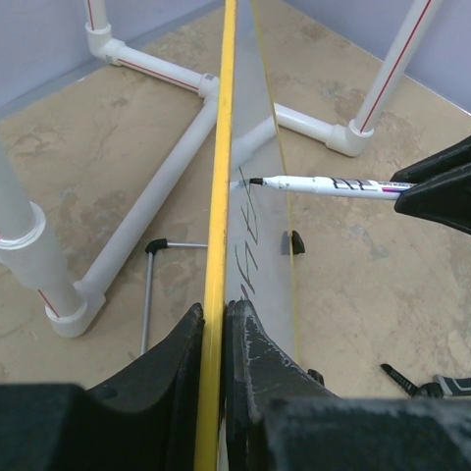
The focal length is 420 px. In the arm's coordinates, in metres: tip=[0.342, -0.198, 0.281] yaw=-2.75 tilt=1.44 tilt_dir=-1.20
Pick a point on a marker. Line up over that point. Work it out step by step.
Marker: pixel (324, 185)
Where the gripper would land: (223, 308)
Offset right in the picture ≈ 0.053 m
Offset up in the picture ≈ 0.085 m
Picture right, in the arm's axes = (cos(yaw), sin(yaw)) = (cos(-2.75), sin(-2.75)) = (-0.924, -0.382)
Picture up, in the arm's axes = (-sin(yaw), cos(yaw)) = (0.382, -0.924)
Move = offset right · picture right + offset up · picture up = 0.053 · (-0.924, -0.382) + 0.085 · (0.382, -0.924) = (-0.017, -0.099) m
Goal = tip + move = (0.342, -0.198) + (-0.017, -0.099) = (0.325, -0.297) m
Length of the move = √((-0.017)² + (-0.099)²) = 0.100 m
Lined up before moving (within 0.02 m)? 0.100 ≥ 0.02, so no
